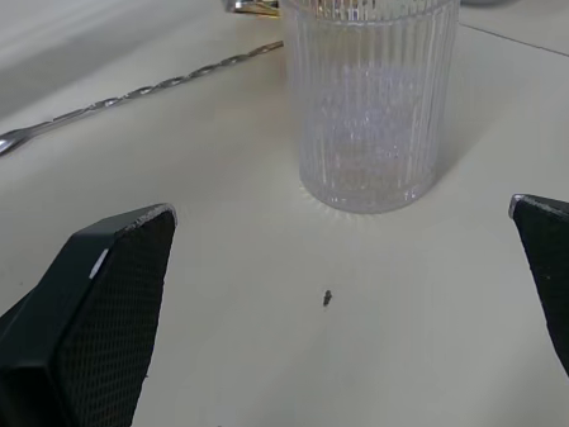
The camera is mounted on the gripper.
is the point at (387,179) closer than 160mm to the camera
No.
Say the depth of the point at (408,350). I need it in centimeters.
18.0cm.
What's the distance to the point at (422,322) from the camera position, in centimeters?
18.7cm.
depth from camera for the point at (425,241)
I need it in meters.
0.213m.
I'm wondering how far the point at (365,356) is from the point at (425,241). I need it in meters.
0.060m.
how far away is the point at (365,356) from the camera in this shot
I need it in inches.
7.1in.
